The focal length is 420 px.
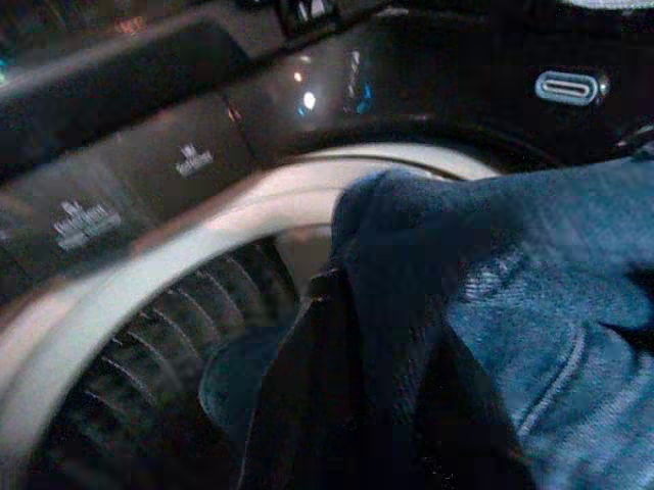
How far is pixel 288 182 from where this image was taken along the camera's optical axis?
1.250ft

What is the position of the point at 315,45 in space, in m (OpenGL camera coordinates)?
(-0.012, 0.151, -0.313)

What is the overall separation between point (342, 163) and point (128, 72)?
179mm

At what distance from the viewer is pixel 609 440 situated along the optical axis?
9.7 cm

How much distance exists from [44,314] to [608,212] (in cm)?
35.2

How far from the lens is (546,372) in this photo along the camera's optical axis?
9.7 centimetres

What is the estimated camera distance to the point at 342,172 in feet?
1.215

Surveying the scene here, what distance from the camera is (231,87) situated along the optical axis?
30.5cm

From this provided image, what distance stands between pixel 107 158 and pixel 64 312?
0.129 m

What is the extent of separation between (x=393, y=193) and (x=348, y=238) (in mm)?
15

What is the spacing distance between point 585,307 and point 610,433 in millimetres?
34

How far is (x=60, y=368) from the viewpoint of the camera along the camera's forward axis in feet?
1.079

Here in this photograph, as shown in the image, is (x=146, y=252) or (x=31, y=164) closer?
(x=31, y=164)

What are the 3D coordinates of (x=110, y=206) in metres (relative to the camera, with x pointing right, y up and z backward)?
(-0.147, 0.025, -0.278)

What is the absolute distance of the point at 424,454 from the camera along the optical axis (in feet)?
0.193

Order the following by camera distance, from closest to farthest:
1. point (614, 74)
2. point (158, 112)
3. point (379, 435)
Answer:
point (379, 435) < point (614, 74) < point (158, 112)

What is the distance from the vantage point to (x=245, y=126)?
320 mm

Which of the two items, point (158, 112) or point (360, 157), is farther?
point (360, 157)

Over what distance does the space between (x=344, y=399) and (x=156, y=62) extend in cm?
26.7

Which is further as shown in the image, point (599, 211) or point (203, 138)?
point (203, 138)

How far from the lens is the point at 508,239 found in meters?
0.067

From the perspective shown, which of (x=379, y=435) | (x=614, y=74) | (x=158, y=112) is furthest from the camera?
(x=158, y=112)

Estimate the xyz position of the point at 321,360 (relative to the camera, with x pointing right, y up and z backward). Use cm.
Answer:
(-0.1, -1.8, -6.5)
